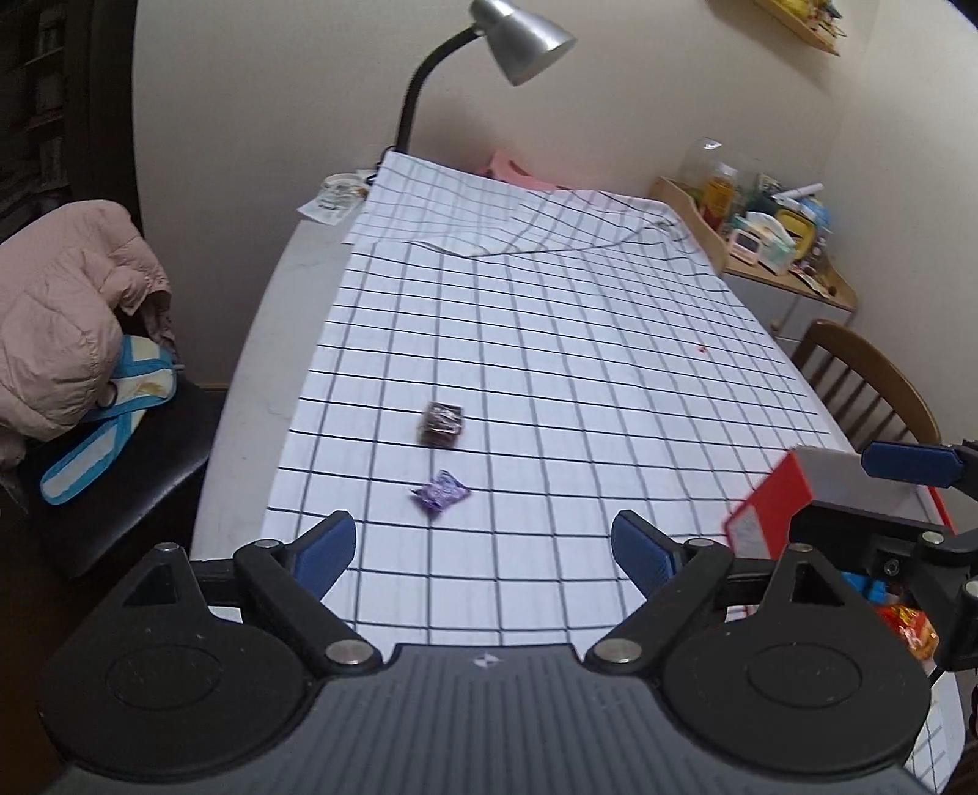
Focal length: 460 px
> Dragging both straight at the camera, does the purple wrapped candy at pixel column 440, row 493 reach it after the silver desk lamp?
No.
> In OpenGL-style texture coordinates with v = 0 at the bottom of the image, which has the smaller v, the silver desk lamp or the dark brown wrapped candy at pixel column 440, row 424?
The dark brown wrapped candy.
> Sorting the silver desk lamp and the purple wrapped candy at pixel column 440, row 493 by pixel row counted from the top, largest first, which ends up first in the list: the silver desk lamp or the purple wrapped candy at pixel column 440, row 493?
The purple wrapped candy.
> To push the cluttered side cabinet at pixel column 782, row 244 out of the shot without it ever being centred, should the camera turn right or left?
Left.
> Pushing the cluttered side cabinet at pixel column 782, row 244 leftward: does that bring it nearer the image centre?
Yes.
